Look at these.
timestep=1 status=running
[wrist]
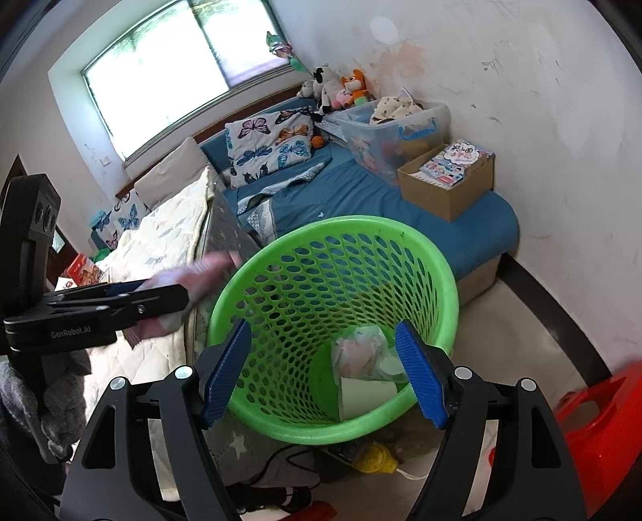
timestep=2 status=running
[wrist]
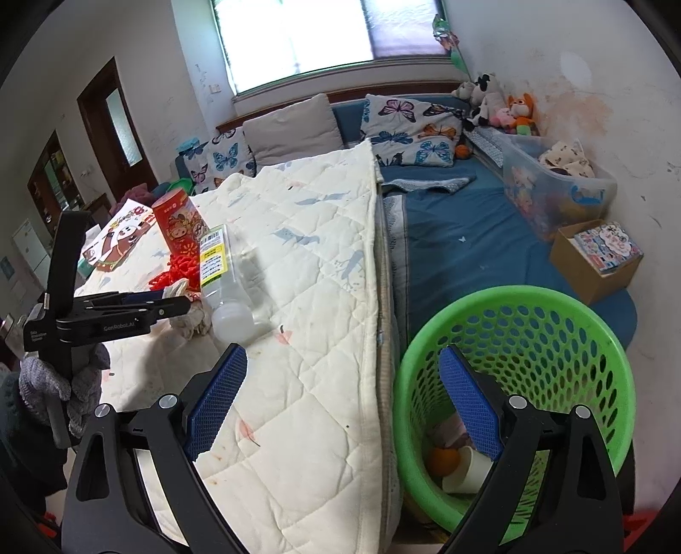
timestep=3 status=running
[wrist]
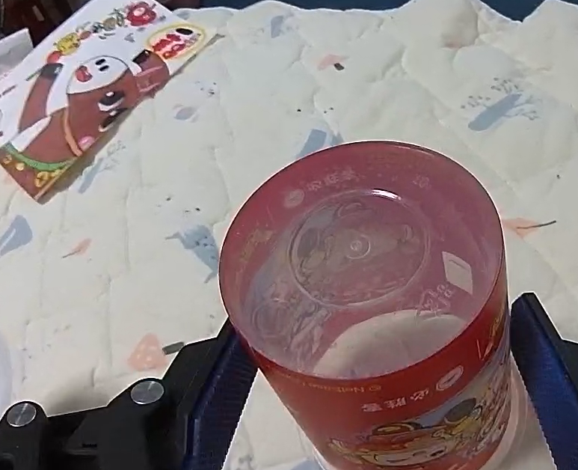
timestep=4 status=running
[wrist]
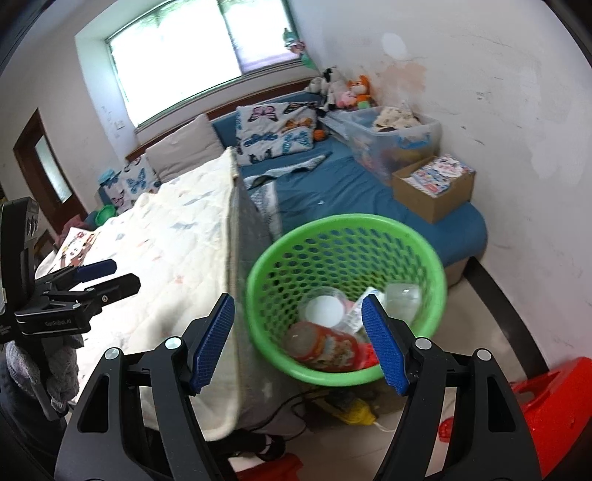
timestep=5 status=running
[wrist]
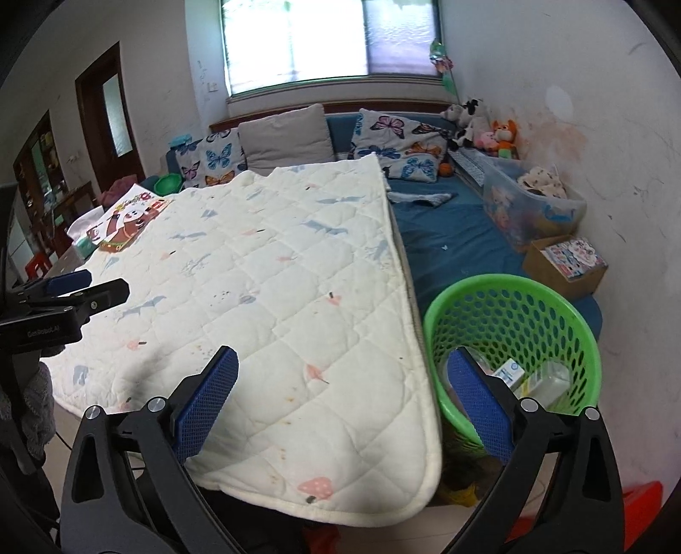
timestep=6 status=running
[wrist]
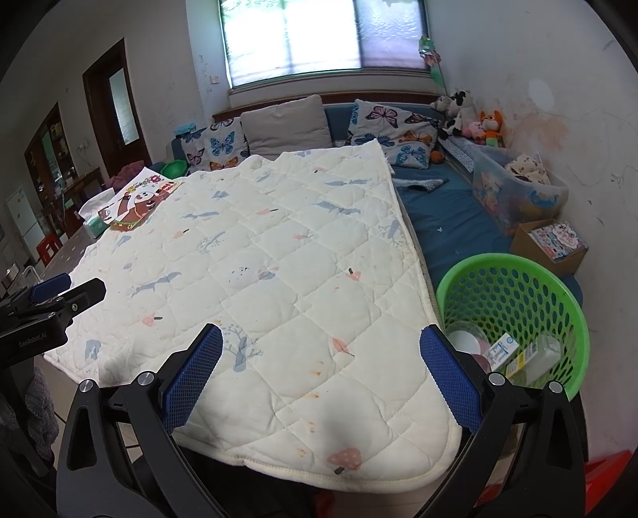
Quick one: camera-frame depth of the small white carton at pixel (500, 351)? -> 332 millimeters
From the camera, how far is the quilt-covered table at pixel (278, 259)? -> 328 millimeters
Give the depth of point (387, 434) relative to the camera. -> 151 millimeters
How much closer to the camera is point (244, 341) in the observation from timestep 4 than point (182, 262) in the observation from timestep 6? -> 113 millimeters
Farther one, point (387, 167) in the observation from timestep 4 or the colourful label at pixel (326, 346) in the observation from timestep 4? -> point (387, 167) in the observation from timestep 4
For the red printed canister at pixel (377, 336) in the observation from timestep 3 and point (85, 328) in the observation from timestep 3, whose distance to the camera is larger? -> point (85, 328) in the observation from timestep 3
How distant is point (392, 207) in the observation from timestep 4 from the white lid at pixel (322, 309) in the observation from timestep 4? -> 521 millimeters
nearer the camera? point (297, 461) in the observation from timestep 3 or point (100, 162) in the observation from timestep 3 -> point (297, 461) in the observation from timestep 3
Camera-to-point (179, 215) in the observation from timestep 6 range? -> 488 millimeters
